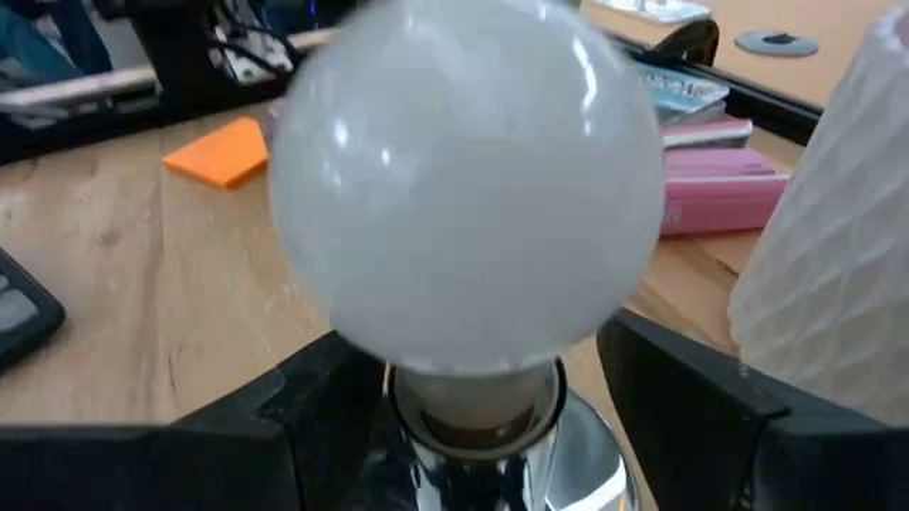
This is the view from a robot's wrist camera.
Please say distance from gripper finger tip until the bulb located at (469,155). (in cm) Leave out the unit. 6.4
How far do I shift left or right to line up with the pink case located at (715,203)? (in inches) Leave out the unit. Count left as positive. -4.9
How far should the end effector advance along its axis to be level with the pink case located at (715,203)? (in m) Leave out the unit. 0.136
